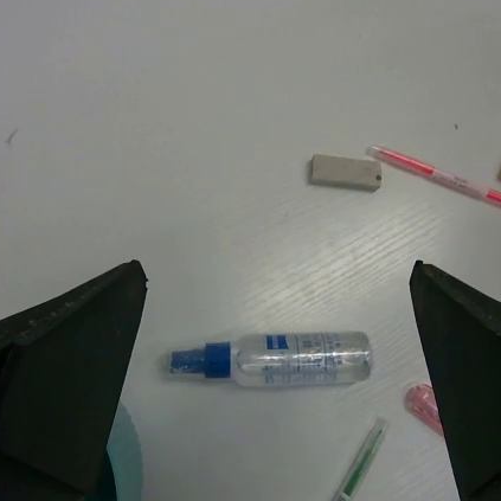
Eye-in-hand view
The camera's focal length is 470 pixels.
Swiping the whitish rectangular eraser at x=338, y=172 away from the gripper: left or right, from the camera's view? right
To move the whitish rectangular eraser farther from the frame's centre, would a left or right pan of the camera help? left
